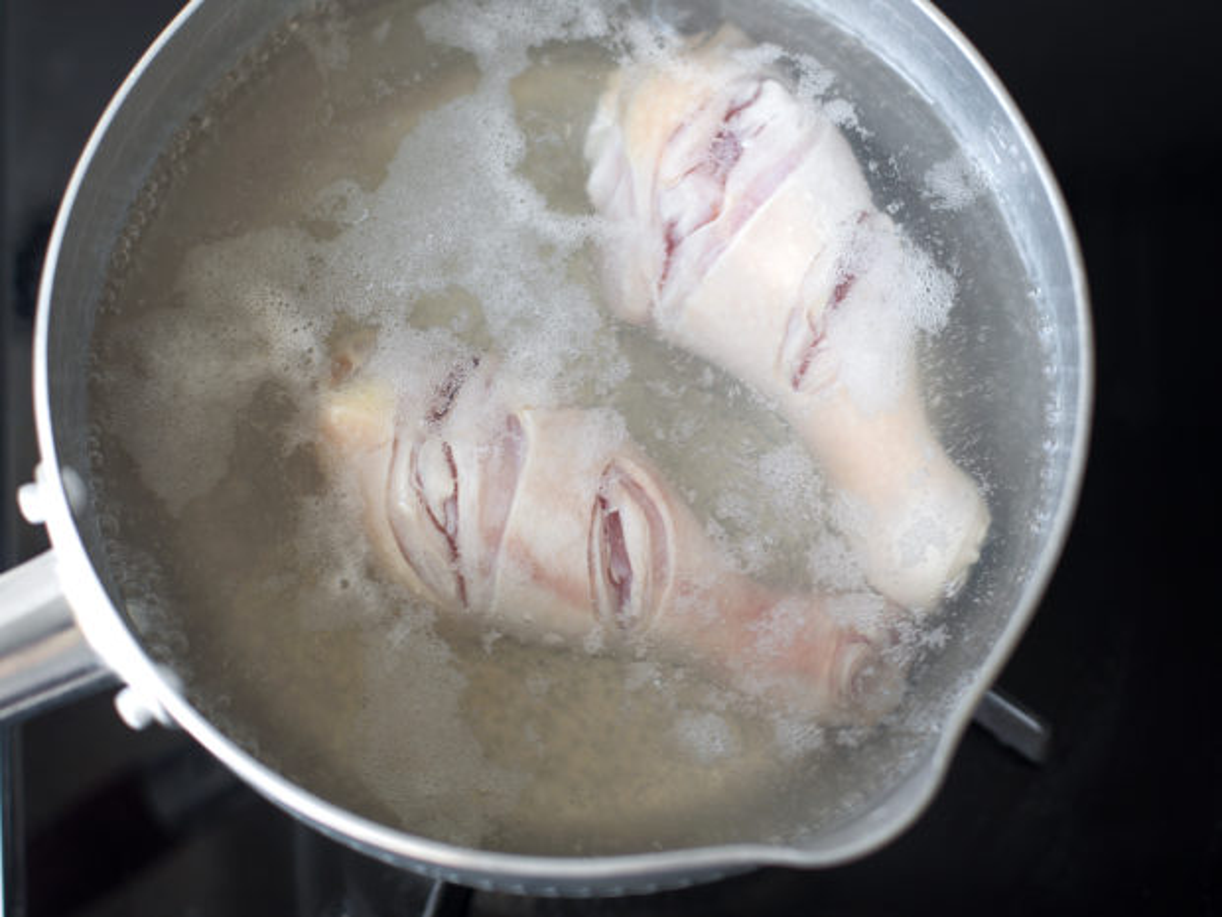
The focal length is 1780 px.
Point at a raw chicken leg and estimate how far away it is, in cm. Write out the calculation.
Pixel: (783, 290)
Opposite edges: (645, 66), (960, 578)
Size in the image = sqrt((960 - 645)^2 + (578 - 66)^2) = 601 px
True size ≈ 11.5 cm
Distance from the camera = focal length * true size / size in the image = 1780 * 11.5 / 601 = 34.1 cm
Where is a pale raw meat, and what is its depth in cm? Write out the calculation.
Pixel: (578, 541)
Opposite edges: (326, 407), (893, 703)
Size in the image = sqrt((893 - 326)^2 + (703 - 407)^2) = 640 px
True size ≈ 11.8 cm
Distance from the camera = focal length * true size / size in the image = 1780 * 11.8 / 640 = 32.8 cm
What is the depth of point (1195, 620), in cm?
37.9
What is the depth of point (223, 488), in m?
0.332
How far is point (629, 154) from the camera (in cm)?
34.8
